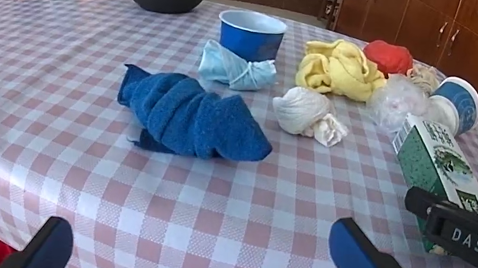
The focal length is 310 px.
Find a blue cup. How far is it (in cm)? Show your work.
Position in the image: (253, 35)
Opposite edges: (220, 25), (279, 46)
Span in pixels = √((279 − 220)² + (46 − 25)²) = 63 px
Physical span ≈ 6.9 cm
Distance from the camera = focal length × physical span ÷ span in pixels = 310 × 6.9 ÷ 63 = 34.0 cm
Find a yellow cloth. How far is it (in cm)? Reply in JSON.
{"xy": [337, 66], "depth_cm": 30.2}
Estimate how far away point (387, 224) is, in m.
0.18
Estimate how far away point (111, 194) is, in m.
0.18
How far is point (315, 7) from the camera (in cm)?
253.3
